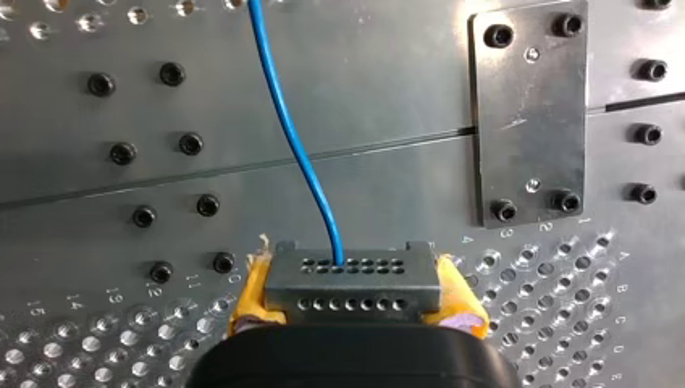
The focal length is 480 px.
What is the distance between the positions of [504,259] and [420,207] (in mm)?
54

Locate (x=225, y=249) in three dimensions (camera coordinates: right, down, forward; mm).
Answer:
(-59, 21, 240)

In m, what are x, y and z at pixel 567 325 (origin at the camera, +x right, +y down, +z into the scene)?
(0.123, 0.065, 0.269)

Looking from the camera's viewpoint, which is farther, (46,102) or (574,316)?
(574,316)

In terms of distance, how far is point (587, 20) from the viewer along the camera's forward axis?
20.9 centimetres

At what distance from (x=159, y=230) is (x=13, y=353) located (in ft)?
0.347

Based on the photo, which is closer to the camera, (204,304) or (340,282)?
(340,282)

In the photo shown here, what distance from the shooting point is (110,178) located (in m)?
0.223

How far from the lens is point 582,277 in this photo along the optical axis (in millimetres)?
259

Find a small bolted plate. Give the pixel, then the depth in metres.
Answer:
(529, 113), 0.221 metres

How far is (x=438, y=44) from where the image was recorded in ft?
0.697

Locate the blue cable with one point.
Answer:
(291, 138)

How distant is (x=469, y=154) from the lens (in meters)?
0.231

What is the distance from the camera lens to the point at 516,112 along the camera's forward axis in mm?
221

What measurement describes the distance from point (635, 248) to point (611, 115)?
74mm

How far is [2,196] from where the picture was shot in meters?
0.222

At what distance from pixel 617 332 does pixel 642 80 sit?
0.138 m

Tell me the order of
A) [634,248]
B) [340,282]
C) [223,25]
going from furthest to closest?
[634,248], [223,25], [340,282]

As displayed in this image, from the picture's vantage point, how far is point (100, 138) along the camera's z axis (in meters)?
0.216
